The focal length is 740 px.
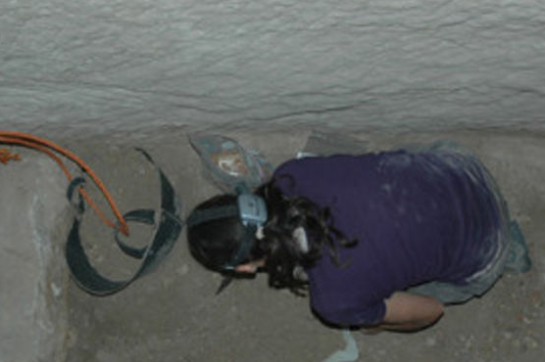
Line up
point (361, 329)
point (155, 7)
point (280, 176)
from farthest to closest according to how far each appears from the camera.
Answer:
1. point (361, 329)
2. point (280, 176)
3. point (155, 7)

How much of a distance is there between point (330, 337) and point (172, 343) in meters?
0.56

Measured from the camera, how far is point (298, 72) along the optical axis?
211cm

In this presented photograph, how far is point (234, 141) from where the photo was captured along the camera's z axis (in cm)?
259

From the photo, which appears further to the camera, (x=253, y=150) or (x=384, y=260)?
(x=253, y=150)

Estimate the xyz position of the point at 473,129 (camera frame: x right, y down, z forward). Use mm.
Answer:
(659, -169, 2530)

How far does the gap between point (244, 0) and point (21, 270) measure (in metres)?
1.40

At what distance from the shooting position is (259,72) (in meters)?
2.12

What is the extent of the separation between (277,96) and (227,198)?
388 mm

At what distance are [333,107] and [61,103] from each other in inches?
33.9

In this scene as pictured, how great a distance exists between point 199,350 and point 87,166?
30.0 inches

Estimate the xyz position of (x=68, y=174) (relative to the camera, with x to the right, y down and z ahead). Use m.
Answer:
(-0.74, -0.02, 2.64)

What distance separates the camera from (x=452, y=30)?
1.90m

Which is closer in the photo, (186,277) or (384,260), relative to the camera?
(384,260)

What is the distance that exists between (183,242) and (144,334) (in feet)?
1.18

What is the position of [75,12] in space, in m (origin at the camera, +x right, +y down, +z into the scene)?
(-0.49, -0.42, 1.82)

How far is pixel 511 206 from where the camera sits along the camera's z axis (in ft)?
8.44

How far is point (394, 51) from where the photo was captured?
2001mm

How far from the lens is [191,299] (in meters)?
2.64

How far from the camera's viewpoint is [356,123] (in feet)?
8.08

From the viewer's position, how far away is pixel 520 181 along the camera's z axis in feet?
8.47

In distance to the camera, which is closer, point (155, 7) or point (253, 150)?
point (155, 7)

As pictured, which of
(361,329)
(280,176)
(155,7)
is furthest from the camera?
(361,329)
